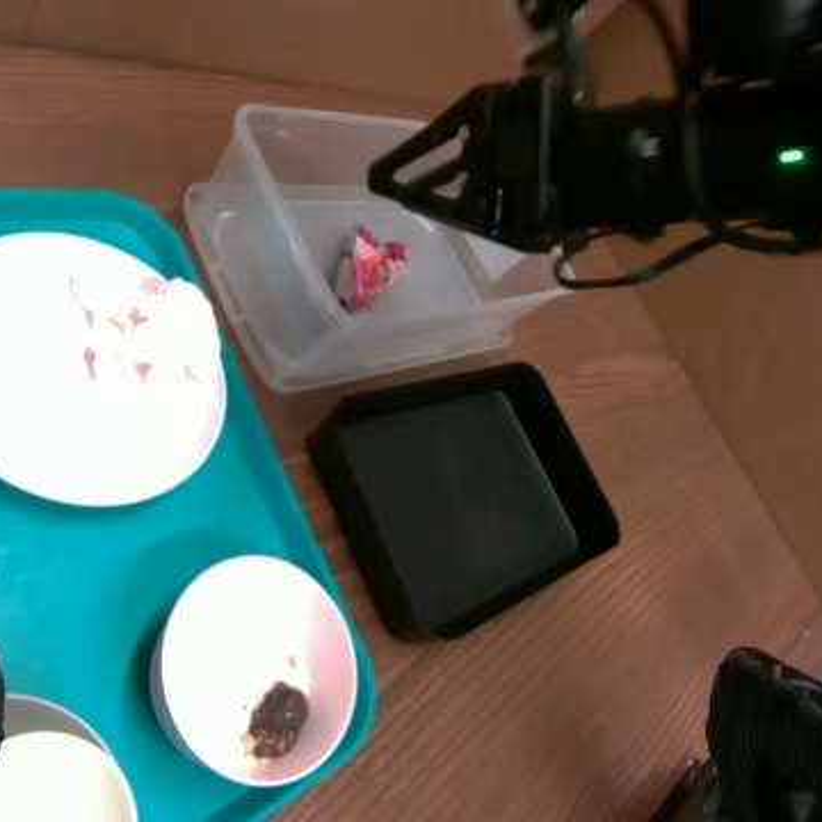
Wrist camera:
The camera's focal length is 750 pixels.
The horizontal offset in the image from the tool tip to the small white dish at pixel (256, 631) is 6 cm left.
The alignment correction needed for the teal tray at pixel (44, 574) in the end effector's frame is 17 cm left and 18 cm down.
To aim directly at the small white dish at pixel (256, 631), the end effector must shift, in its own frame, down.
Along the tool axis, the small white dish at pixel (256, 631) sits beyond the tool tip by 27 cm.
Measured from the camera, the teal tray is 40 cm away.
